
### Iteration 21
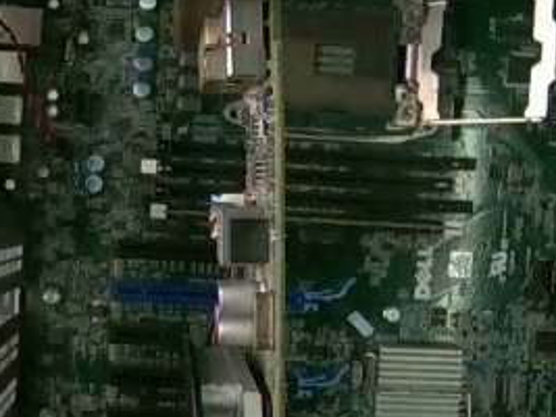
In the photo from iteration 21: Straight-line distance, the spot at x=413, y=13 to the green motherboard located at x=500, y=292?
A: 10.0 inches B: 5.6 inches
B: 5.6 inches

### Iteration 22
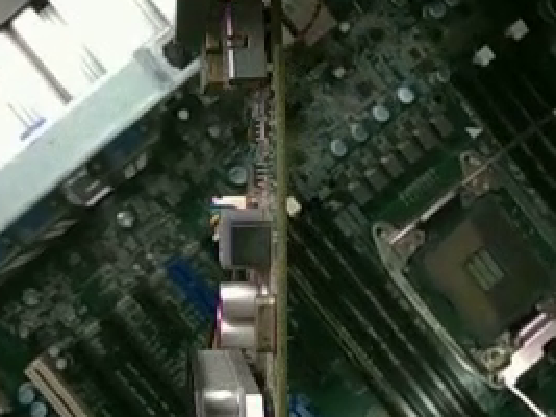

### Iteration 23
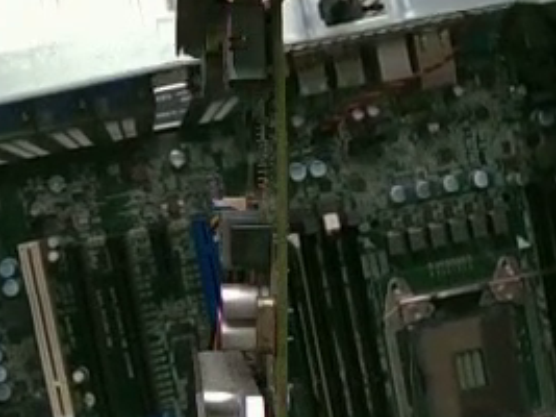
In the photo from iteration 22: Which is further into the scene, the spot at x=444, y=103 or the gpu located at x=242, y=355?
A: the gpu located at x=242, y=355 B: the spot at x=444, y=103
B: the spot at x=444, y=103

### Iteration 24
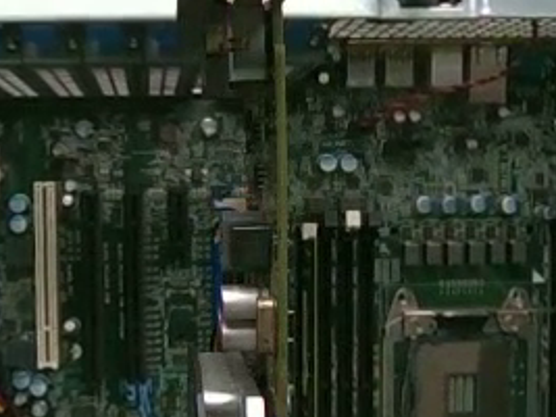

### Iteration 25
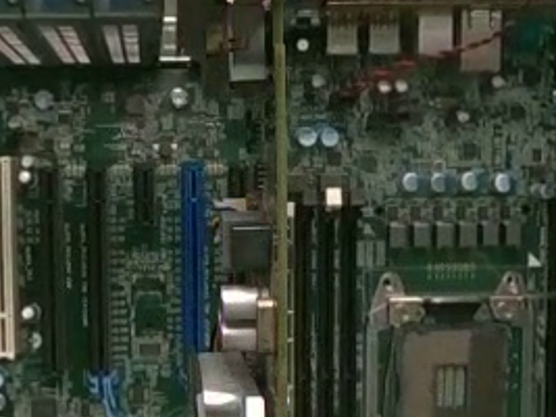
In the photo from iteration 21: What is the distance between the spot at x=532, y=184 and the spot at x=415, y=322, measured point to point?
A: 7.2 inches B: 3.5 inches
B: 3.5 inches
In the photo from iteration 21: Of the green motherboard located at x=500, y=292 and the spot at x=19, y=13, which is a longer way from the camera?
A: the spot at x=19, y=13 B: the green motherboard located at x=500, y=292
B: the green motherboard located at x=500, y=292
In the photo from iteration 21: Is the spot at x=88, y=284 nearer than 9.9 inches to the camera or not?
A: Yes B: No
B: No
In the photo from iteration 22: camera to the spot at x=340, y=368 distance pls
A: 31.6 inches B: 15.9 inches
B: 15.9 inches
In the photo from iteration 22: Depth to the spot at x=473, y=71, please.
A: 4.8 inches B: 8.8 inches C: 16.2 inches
C: 16.2 inches
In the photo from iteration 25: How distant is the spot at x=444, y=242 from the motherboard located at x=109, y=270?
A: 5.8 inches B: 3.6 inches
A: 5.8 inches
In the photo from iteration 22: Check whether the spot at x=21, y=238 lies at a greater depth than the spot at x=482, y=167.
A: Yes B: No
B: No
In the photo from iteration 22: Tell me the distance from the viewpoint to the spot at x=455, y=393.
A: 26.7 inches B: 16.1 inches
B: 16.1 inches
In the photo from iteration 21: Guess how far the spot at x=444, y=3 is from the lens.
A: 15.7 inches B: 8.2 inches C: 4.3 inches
A: 15.7 inches
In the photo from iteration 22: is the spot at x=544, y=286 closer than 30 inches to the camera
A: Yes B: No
A: Yes
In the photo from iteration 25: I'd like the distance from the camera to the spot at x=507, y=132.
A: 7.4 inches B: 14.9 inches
B: 14.9 inches
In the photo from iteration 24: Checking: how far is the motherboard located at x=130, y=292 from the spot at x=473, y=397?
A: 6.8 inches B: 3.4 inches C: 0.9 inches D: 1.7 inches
A: 6.8 inches
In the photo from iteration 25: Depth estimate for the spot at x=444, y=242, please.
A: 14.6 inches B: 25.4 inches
A: 14.6 inches
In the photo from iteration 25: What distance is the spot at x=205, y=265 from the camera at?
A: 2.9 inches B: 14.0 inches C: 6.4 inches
B: 14.0 inches
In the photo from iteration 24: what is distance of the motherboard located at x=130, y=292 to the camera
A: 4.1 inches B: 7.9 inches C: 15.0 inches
C: 15.0 inches
